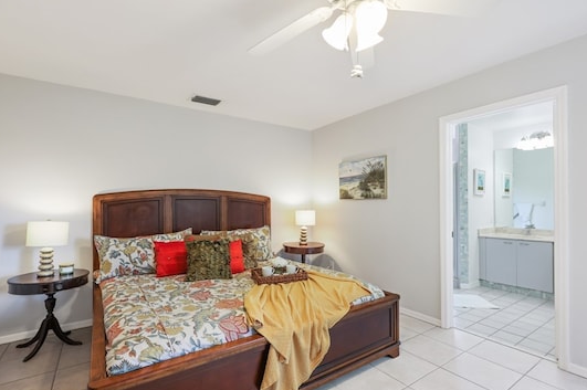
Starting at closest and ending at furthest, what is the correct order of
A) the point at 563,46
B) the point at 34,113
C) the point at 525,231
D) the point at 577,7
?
the point at 577,7 → the point at 563,46 → the point at 34,113 → the point at 525,231

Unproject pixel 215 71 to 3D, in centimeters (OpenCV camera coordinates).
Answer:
(-73, -115, 284)

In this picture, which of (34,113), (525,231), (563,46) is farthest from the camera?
(525,231)

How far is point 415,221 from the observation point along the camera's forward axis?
11.1 ft

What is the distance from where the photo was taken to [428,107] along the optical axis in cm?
328

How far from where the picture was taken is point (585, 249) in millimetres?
2228

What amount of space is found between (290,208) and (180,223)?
172cm

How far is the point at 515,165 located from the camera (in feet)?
16.3

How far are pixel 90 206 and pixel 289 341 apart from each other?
2682mm

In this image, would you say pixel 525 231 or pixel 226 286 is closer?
pixel 226 286

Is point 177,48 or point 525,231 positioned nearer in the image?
point 177,48

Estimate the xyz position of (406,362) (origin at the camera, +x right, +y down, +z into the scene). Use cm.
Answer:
(92, 138, 239)

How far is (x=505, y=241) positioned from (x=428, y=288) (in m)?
2.01

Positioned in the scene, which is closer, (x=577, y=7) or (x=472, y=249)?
(x=577, y=7)

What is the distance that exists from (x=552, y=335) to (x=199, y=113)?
15.1 ft

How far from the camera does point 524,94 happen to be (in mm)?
2567

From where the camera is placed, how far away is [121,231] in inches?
129

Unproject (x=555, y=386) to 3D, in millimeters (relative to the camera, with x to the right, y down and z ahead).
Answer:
(1856, 1358, 2072)

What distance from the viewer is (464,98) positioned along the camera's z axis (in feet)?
9.74

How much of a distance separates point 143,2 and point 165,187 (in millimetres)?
2169

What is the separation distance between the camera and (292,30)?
5.43ft

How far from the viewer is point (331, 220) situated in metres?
4.58

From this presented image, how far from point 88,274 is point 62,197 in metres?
0.87
